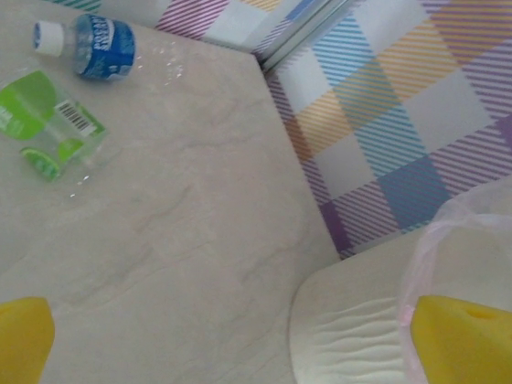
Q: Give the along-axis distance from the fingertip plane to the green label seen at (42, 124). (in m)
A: about 0.208 metres
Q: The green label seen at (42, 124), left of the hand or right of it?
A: left
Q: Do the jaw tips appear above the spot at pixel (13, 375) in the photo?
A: yes
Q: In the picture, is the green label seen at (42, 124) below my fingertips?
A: no
